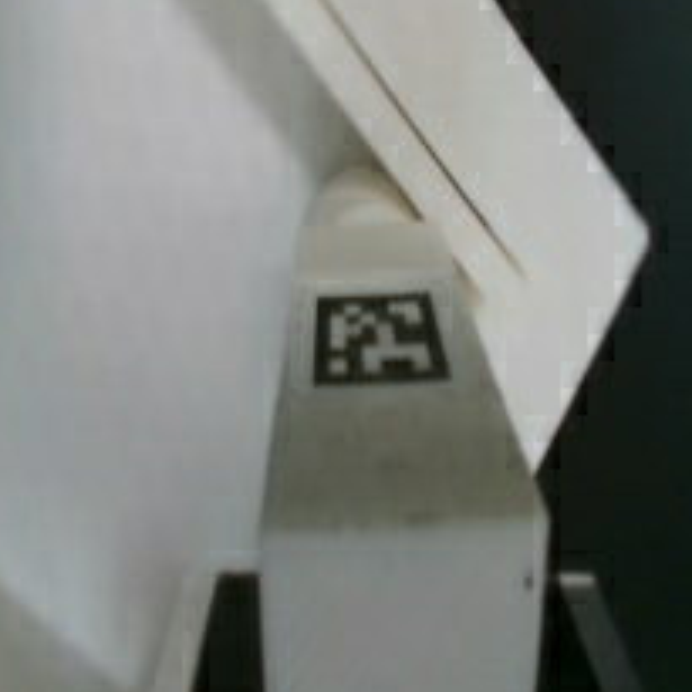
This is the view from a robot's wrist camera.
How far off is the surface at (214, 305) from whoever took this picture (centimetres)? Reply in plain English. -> The distance between the lens and the surface at (214, 305) is 14.6 centimetres.
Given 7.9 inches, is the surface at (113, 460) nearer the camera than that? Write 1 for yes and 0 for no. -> 1
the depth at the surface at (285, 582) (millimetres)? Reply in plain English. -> The surface at (285, 582) has a depth from the camera of 63 millimetres.
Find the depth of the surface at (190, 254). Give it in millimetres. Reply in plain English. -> The surface at (190, 254) lies at roughly 143 millimetres from the camera.
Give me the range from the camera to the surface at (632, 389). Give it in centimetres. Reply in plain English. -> Along the camera's viewing axis, the surface at (632, 389) is 16.0 centimetres out.
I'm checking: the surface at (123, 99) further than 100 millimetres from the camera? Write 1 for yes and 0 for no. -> 1
